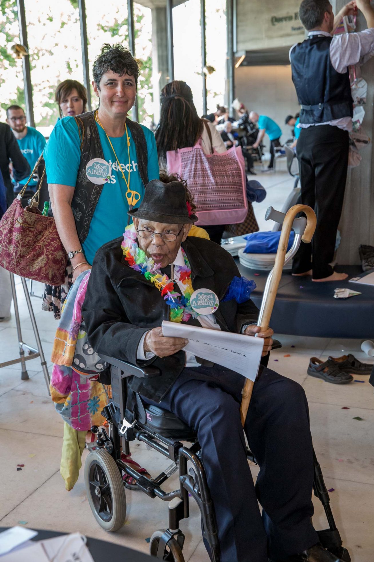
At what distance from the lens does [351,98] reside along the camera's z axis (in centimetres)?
358

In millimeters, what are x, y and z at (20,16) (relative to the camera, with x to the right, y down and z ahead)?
(-2372, -3764, 8041)

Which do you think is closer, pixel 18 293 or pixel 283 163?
pixel 18 293

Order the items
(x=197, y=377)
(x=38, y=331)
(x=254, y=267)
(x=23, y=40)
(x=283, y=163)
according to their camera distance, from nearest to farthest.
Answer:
1. (x=197, y=377)
2. (x=38, y=331)
3. (x=254, y=267)
4. (x=23, y=40)
5. (x=283, y=163)

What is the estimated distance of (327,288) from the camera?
12.2 feet

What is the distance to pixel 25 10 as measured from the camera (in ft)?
26.7

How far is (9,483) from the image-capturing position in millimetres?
2413

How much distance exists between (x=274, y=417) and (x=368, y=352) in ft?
6.79

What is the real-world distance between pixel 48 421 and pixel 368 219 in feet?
8.99

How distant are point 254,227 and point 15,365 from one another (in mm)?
2059

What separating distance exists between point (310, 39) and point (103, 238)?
211 centimetres

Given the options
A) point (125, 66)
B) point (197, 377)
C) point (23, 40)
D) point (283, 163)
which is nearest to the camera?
point (197, 377)

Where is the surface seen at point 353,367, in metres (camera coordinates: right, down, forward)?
(0.98, 0.51, 3.33)

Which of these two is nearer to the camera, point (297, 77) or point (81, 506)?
point (81, 506)

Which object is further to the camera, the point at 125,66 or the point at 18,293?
the point at 18,293

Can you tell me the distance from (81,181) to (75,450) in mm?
1071

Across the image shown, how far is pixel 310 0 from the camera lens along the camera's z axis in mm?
3440

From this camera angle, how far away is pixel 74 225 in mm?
2230

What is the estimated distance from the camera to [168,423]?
1.74 metres

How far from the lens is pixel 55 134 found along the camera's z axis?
87.7 inches

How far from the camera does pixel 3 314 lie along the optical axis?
453cm

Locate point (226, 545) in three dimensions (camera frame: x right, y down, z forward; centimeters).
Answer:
(11, 71, 152)

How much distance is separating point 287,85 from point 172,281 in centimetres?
2237
